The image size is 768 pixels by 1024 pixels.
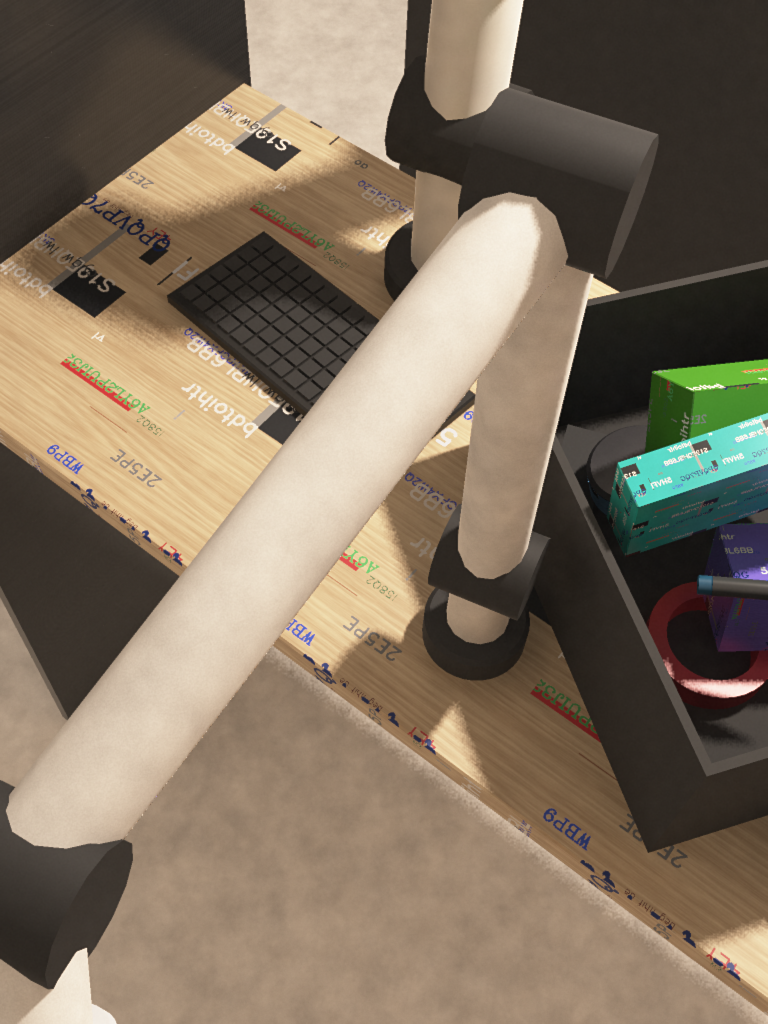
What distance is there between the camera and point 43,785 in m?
0.489

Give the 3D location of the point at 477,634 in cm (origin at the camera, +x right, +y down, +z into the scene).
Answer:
(7.4, 9.7, 92.9)

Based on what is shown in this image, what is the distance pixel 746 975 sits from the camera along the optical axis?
84.6 centimetres

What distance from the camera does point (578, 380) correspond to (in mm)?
1046

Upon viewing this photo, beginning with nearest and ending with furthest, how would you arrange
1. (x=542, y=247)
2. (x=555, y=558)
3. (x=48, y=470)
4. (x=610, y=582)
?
1. (x=542, y=247)
2. (x=610, y=582)
3. (x=555, y=558)
4. (x=48, y=470)

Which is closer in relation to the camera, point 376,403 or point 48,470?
point 376,403

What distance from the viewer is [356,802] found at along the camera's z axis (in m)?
1.864

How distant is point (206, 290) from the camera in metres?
1.163

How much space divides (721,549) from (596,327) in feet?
0.707

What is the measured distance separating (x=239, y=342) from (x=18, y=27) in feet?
1.114

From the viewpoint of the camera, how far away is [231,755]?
189.9 centimetres

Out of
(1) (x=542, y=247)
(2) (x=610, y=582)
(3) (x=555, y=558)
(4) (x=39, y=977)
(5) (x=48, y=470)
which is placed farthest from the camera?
(5) (x=48, y=470)

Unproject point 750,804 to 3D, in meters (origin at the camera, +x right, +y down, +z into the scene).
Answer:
(0.269, 0.214, 0.857)

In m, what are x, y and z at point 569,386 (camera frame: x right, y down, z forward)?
(0.167, -0.113, 1.050)

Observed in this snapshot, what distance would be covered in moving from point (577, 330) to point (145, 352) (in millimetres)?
624

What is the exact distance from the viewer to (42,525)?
5.005 feet

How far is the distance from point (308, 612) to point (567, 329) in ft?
1.506

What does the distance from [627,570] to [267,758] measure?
1028mm

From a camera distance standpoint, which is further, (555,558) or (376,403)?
(555,558)

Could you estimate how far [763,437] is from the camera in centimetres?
82.8

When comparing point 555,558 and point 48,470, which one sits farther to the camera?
point 48,470

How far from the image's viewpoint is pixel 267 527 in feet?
1.633

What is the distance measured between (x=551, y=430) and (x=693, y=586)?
0.353 metres
